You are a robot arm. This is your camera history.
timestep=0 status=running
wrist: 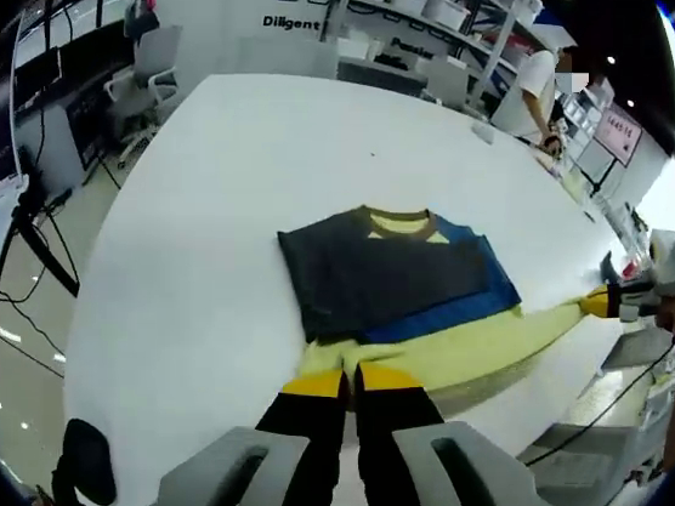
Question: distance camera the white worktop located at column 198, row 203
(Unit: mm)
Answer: 332 millimeters

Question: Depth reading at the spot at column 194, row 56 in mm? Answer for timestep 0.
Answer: 1246 millimeters

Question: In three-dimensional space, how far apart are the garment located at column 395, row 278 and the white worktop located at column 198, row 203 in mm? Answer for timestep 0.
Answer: 294 millimeters

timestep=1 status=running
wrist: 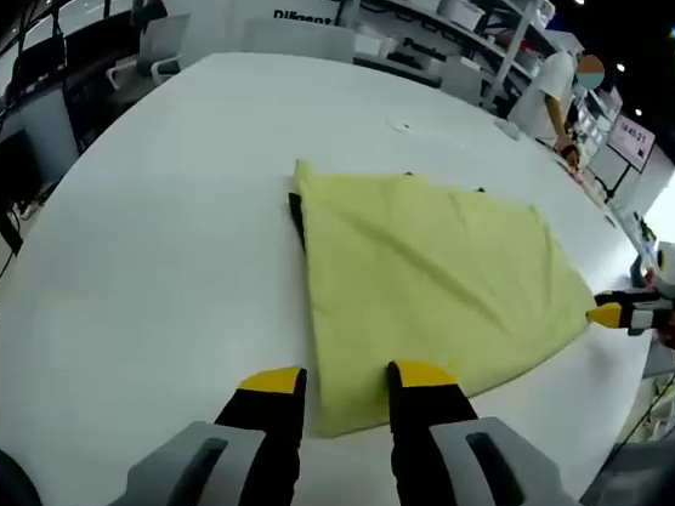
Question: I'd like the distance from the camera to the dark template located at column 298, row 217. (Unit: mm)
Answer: 192 millimeters

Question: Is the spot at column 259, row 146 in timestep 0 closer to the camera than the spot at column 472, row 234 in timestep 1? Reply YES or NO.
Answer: NO

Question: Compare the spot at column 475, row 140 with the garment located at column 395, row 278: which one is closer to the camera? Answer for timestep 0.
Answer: The garment located at column 395, row 278

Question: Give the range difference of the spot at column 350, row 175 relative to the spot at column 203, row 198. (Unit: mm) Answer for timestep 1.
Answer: 56 millimeters

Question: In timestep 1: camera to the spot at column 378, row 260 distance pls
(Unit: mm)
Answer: 178 millimeters

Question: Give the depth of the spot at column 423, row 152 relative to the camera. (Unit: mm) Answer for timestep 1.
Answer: 339 millimeters

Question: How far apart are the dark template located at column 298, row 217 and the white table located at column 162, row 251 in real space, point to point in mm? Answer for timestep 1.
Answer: 105 millimeters

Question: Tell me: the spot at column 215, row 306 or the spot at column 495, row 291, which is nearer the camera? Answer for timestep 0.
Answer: The spot at column 215, row 306

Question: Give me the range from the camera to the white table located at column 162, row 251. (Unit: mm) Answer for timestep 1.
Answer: 149 millimeters

